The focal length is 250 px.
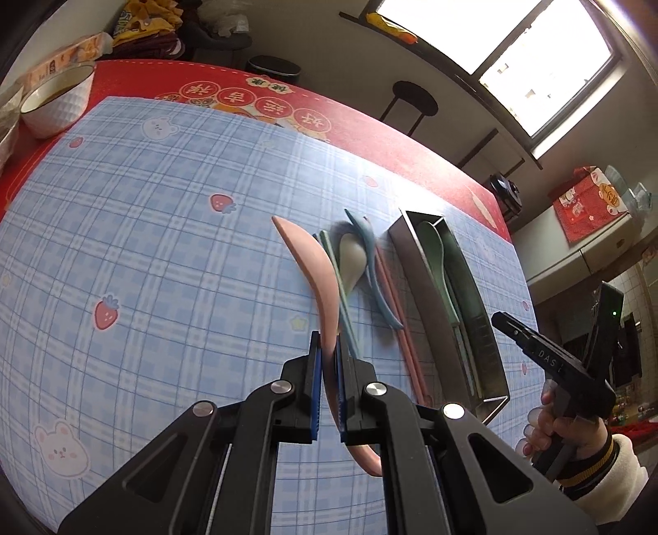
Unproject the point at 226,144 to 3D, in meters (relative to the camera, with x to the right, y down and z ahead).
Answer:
(-0.131, -0.168, 0.281)

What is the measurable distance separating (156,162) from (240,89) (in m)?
0.253

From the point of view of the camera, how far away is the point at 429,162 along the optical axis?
1.684ft

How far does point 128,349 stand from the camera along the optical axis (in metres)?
0.147

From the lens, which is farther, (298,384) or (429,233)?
(429,233)

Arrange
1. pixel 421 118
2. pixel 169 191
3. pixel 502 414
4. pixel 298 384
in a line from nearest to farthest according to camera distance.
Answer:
pixel 298 384, pixel 169 191, pixel 502 414, pixel 421 118

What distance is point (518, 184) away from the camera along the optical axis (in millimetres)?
1348

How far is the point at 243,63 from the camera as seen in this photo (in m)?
0.769

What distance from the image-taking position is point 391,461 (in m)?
0.046

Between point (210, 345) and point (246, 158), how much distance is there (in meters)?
0.228

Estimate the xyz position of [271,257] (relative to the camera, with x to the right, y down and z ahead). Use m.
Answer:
(-0.053, -0.015, 0.239)

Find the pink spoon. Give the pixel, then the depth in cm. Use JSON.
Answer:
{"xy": [318, 283], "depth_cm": 11.3}

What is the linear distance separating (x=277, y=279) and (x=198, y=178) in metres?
0.148

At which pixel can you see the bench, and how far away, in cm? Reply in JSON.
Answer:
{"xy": [415, 98], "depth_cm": 93.4}

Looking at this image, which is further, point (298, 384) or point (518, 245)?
point (518, 245)

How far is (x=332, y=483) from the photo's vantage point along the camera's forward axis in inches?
6.43

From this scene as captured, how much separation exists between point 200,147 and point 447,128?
53.16 inches

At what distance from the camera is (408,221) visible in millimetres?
293

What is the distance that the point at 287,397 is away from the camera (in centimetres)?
7.3
